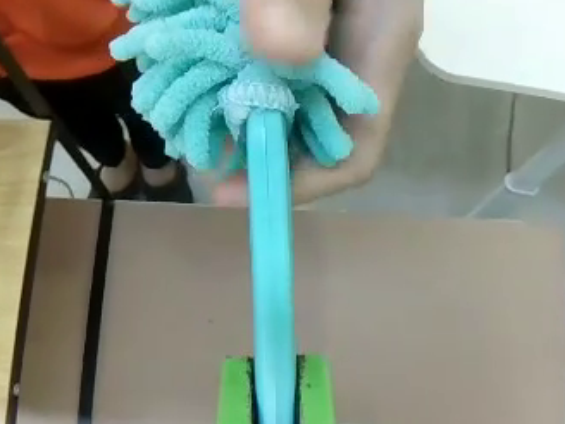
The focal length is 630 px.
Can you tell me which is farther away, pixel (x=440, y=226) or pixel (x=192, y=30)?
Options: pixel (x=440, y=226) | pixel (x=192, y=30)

pixel (x=440, y=226)

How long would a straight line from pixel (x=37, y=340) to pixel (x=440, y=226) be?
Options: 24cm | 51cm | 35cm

35cm

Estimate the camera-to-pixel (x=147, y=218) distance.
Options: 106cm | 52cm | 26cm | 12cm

52cm

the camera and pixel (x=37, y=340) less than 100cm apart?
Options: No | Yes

Yes

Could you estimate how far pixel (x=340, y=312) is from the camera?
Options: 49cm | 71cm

49cm

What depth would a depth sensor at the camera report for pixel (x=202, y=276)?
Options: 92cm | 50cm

50cm

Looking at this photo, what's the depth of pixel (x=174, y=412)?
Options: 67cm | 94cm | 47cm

47cm

